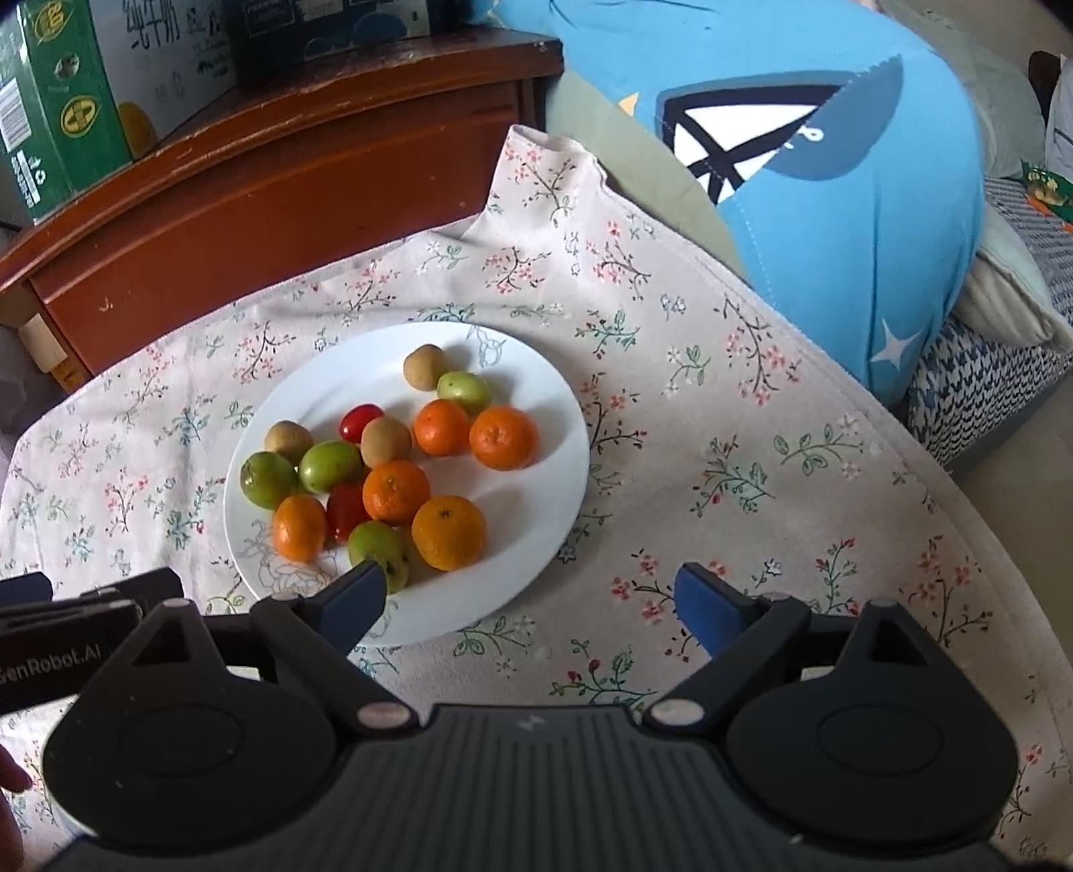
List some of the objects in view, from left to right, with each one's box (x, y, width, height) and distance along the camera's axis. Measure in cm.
- brown wooden cabinet: [0, 29, 561, 348], 30.1 cm
- white plate: [223, 323, 366, 323], 23.8 cm
- green jujube fruit: [240, 451, 58, 59], 23.0 cm
- orange tangerine: [272, 494, 56, 69], 21.5 cm
- green jujube fruit: [298, 440, 67, 54], 24.0 cm
- red cherry tomato: [327, 482, 43, 62], 23.2 cm
- red cherry tomato: [339, 404, 45, 40], 26.4 cm
- green jujube fruit: [347, 521, 63, 74], 21.1 cm
- orange tangerine: [362, 460, 69, 67], 22.8 cm
- orange tangerine: [410, 496, 77, 75], 21.1 cm
- orange tangerine: [412, 399, 58, 58], 25.3 cm
- green jujube fruit: [437, 371, 56, 46], 26.5 cm
- blue pillow: [469, 0, 514, 405], 13.2 cm
- orange tangerine: [469, 406, 70, 65], 24.0 cm

